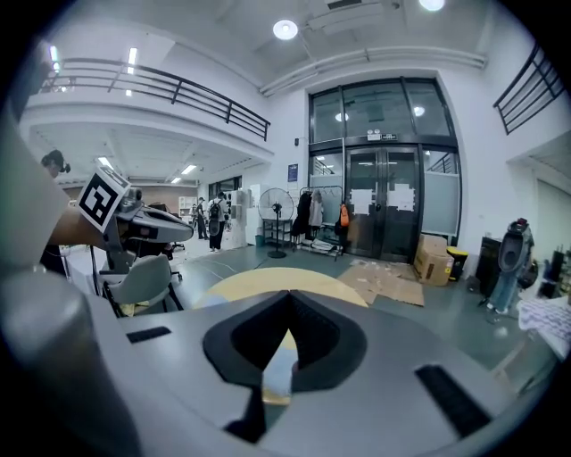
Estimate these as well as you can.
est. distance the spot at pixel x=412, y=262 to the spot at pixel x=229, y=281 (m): 3.31
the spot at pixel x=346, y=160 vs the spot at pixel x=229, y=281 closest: spot at pixel x=229, y=281
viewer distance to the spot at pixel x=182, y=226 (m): 0.19
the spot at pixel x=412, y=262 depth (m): 2.18
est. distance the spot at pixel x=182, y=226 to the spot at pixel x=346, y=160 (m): 3.37
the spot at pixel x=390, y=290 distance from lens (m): 1.49
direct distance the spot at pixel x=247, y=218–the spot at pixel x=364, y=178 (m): 3.14
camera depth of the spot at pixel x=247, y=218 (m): 3.70
